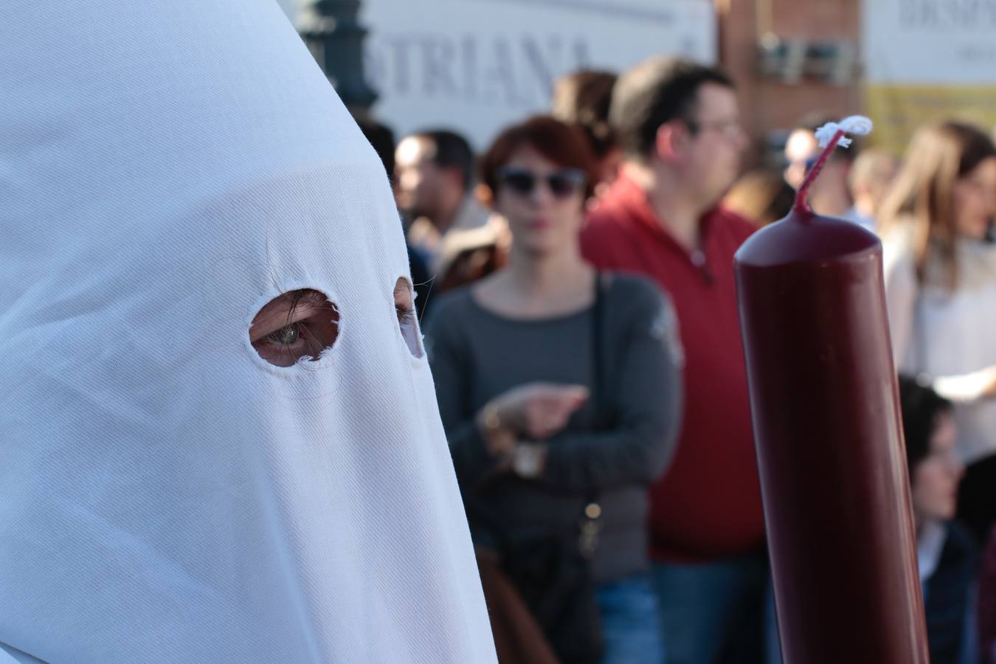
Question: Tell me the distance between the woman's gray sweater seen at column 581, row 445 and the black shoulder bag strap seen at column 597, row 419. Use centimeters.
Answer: It's about 10.7 cm.

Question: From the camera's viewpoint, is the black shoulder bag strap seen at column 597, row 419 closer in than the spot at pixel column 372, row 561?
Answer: no

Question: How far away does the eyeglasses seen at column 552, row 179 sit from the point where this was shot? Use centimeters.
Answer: I'd estimate 324.2 cm.

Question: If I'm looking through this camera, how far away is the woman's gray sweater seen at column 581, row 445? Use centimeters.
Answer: Around 299.4 cm.

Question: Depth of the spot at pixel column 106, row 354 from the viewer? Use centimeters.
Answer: Its depth is about 181.5 cm.

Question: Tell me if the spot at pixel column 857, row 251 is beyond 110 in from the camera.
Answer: no

